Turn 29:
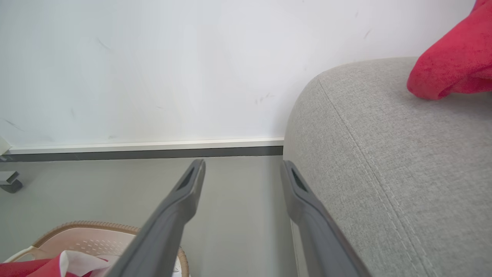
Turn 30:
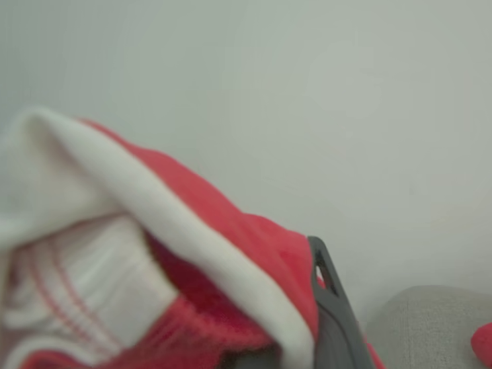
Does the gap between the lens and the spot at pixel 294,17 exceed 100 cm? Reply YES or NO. NO
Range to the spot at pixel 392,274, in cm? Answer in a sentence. The camera is 56.6 cm from the spot at pixel 392,274.
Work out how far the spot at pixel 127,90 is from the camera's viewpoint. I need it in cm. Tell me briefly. About 72.4 cm.
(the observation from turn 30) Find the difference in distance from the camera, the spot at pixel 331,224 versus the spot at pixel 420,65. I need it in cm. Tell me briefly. By about 12.7 cm.
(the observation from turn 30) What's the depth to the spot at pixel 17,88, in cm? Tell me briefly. Around 86.8 cm.
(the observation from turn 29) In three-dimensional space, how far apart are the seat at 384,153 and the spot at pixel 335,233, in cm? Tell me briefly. Straight line: 13.4 cm.
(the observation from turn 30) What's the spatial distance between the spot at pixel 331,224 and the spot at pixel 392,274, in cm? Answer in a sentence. My estimate is 15.4 cm.
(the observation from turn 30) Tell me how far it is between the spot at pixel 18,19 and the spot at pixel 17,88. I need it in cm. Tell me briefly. roughly 15.3 cm
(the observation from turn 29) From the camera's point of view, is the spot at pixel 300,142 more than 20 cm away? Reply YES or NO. YES
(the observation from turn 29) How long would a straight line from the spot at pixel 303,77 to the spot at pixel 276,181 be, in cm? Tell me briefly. Straight line: 28.9 cm.
